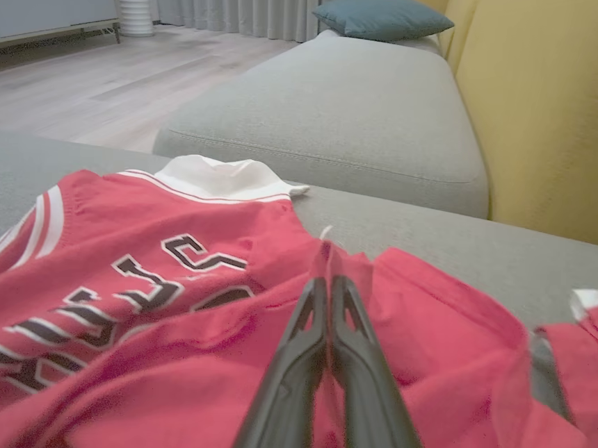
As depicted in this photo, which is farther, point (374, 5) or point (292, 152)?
point (374, 5)

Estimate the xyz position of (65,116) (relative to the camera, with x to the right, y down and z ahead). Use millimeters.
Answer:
(-959, -440, 1511)

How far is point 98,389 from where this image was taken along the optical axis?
0.13 meters

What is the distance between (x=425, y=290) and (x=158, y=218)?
7.42 inches

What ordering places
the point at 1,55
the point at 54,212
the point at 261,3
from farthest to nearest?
the point at 261,3
the point at 1,55
the point at 54,212

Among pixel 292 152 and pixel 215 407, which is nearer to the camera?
pixel 215 407

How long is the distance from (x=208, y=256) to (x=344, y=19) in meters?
1.49

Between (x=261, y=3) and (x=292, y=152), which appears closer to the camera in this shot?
(x=292, y=152)

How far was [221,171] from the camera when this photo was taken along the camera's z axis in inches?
13.07

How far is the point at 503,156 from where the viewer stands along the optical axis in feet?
1.74

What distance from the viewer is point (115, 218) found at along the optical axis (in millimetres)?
252

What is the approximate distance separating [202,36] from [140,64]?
50.39 inches

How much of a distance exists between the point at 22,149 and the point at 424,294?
444 mm

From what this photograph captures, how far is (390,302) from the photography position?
173mm

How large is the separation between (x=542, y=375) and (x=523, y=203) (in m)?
0.35

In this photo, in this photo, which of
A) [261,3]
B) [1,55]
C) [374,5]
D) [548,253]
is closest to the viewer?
[548,253]

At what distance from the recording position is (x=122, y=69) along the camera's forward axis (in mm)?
2174

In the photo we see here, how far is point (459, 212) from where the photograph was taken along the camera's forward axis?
494 millimetres

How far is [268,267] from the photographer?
0.20 metres

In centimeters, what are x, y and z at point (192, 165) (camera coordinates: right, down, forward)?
(-9.9, -5.4, 33.6)

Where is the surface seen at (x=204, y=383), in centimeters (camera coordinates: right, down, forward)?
(-3.7, 6.3, 13.2)

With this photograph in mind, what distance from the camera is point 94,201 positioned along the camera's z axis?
25.9 cm

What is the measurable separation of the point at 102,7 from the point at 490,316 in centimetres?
327.1
